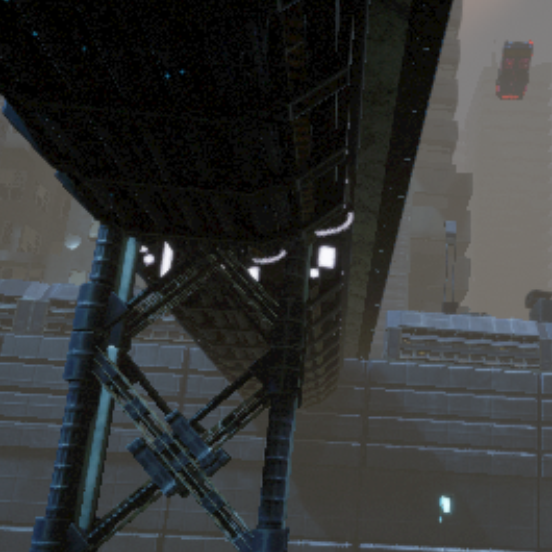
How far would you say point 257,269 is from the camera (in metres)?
10.9

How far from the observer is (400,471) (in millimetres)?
21242

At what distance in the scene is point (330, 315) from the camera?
12609mm

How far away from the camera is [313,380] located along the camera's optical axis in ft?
57.6

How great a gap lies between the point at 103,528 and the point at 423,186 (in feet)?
113

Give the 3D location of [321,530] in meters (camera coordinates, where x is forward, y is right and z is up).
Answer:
(20.90, 1.55, -8.18)

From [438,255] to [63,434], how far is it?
1261 inches

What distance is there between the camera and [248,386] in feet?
62.7

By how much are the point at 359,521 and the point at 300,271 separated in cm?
1415

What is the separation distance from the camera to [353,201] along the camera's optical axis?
456 inches

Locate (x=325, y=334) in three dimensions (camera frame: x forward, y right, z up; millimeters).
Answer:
(13784, 1114, -1241)

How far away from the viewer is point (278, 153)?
6.71 metres

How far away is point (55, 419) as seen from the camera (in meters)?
22.7

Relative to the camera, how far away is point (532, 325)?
23133mm

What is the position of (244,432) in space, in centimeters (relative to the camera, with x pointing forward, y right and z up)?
(2201, -87, -516)

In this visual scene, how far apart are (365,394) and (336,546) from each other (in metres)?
5.03
